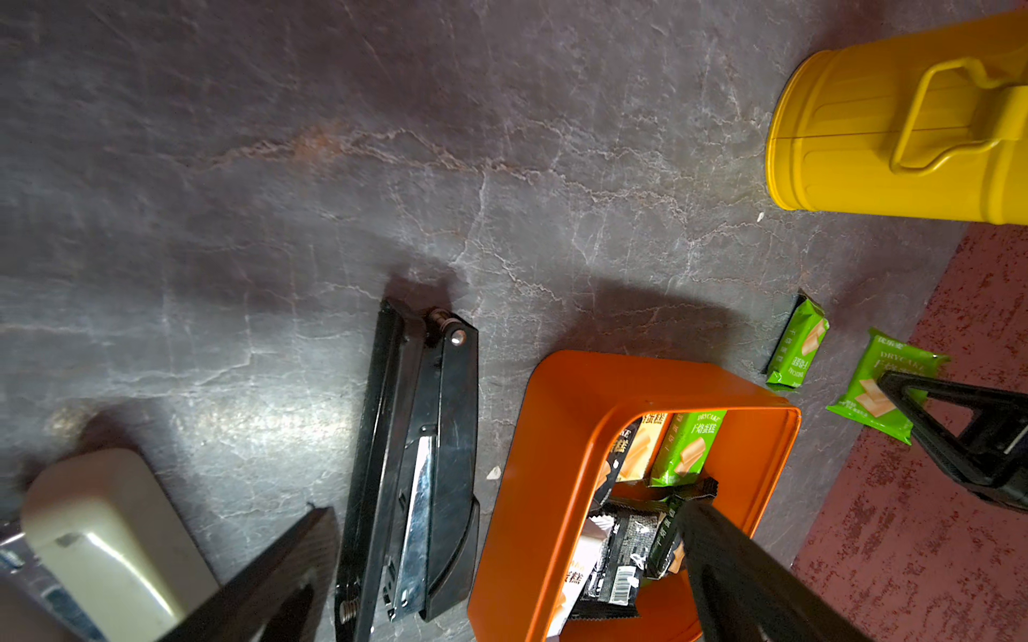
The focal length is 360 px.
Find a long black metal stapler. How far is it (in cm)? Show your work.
Location: (412, 518)
Endpoints: (356, 469), (472, 486)
Span in the image = sqrt((472 - 356)^2 + (486 - 469)^2) = 117 px
Real span: about 5.1 cm
Distance from the camera = focal length * real span / span in the image = 360 * 5.1 / 117 = 15.7 cm
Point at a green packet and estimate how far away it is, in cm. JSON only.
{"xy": [865, 404], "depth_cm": 30.1}
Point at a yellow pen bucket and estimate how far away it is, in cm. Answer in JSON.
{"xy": [897, 135], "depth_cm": 17.7}
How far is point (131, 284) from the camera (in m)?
0.110
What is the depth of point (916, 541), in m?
0.501
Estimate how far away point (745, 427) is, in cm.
26.9
